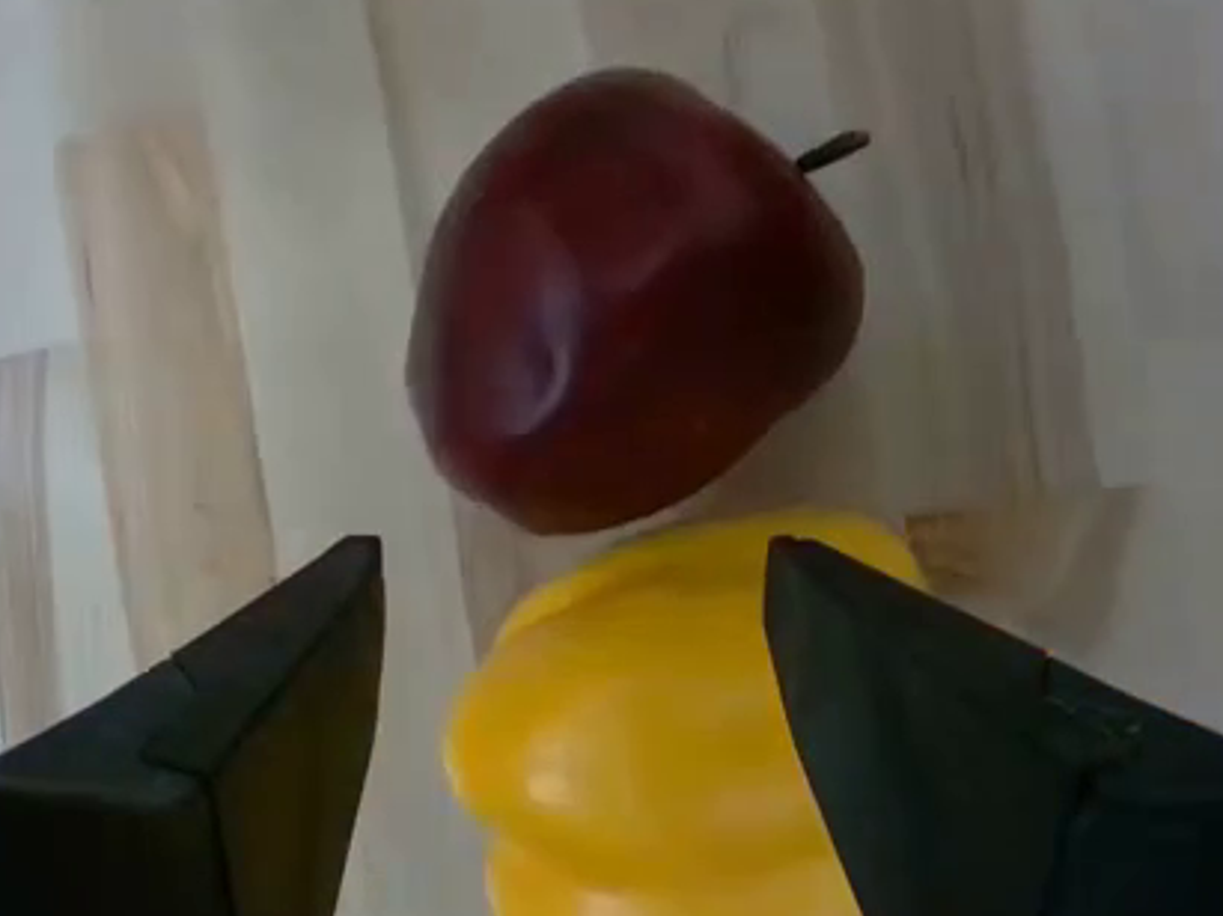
gripper opening for the apple located at (644, 278) - 2.6 in
the yellow pepper located at (617, 744) distance from viewpoint - 5.3 in
